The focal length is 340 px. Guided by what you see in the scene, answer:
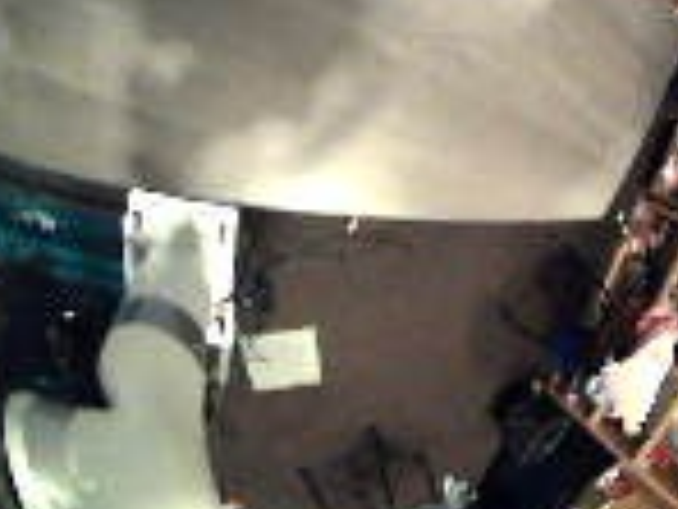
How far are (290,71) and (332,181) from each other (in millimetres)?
107

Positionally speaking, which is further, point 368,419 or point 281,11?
point 368,419

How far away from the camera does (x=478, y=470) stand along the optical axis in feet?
7.636

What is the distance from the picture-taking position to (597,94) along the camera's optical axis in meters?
0.324

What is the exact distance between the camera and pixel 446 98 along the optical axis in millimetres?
313

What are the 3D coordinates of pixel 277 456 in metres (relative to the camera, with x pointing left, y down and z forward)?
(0.392, 0.988, 1.750)

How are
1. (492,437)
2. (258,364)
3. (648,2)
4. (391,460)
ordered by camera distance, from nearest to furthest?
(648,2) → (258,364) → (391,460) → (492,437)

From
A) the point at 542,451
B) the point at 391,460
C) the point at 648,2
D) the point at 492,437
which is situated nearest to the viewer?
the point at 648,2

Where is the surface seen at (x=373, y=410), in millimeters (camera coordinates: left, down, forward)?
(-114, 753, 1704)

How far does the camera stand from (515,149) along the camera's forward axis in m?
0.349

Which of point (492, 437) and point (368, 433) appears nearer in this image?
point (368, 433)

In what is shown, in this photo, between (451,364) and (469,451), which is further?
(469,451)

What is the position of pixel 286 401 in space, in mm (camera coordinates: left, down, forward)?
(264, 623, 1571)

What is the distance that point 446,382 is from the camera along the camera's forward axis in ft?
5.686

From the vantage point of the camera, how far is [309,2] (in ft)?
0.853

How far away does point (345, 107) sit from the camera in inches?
12.14

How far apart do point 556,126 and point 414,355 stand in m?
1.390

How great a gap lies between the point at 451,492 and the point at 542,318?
5.025ft

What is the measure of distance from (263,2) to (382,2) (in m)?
0.104

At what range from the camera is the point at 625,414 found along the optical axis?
2.990 ft

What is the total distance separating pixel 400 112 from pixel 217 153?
6.75 inches

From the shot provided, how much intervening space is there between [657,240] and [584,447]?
55.99 inches

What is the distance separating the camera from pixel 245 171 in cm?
32.6
